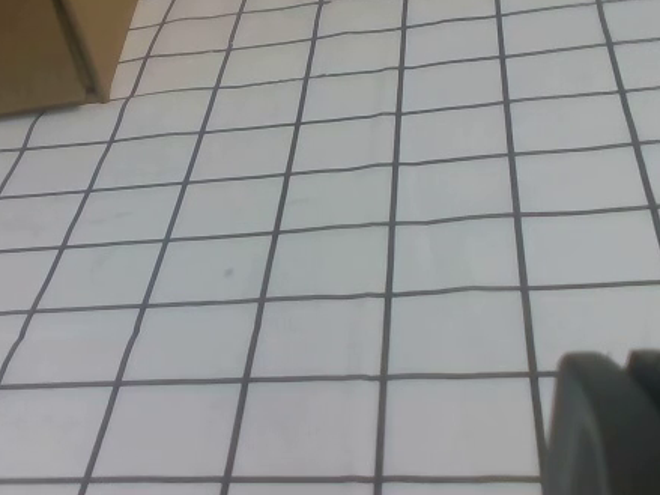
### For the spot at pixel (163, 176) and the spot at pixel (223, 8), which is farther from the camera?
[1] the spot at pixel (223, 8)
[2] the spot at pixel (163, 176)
1

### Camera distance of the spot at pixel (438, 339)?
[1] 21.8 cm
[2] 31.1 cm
2

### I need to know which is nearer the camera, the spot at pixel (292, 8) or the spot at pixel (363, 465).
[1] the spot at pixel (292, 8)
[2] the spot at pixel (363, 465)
2

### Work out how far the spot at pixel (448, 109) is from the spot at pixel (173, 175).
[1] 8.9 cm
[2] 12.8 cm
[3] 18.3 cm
2

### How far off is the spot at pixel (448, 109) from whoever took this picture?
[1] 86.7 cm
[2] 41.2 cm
2

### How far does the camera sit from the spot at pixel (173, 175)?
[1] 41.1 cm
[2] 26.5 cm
1

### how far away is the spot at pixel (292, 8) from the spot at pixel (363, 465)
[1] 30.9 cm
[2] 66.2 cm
1

